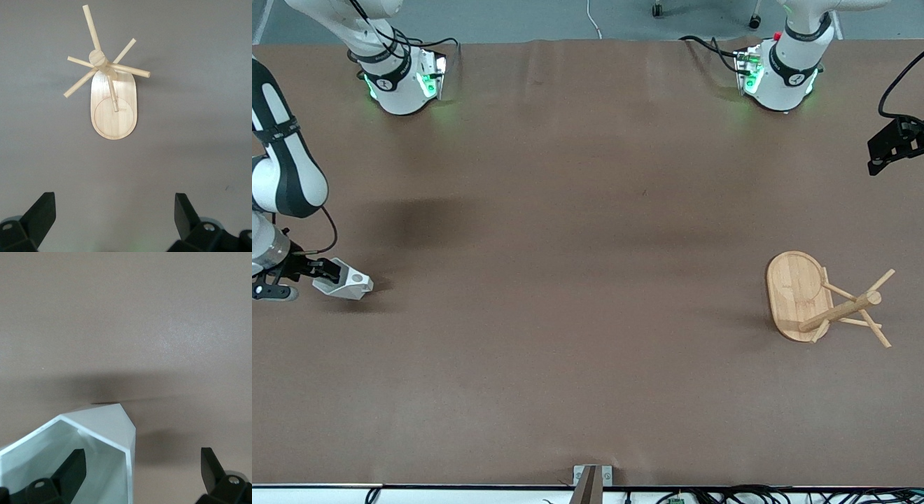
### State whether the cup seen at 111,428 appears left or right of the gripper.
left

